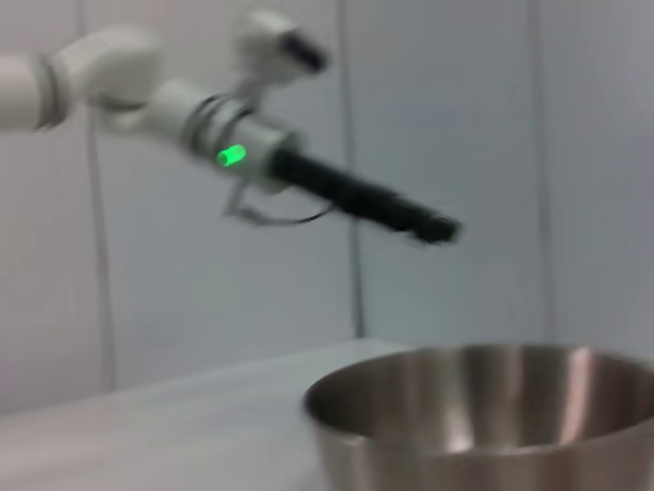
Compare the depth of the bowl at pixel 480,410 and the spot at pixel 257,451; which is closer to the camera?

the bowl at pixel 480,410

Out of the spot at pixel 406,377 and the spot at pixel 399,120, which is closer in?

the spot at pixel 406,377

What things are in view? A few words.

Robot arm, metal bowl, white table, pale wall panels

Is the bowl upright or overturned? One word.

Upright

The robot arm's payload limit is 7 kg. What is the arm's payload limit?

The robot arm's payload limit is 7 kg.

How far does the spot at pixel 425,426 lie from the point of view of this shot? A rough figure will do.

464 mm

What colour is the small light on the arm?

Bright green

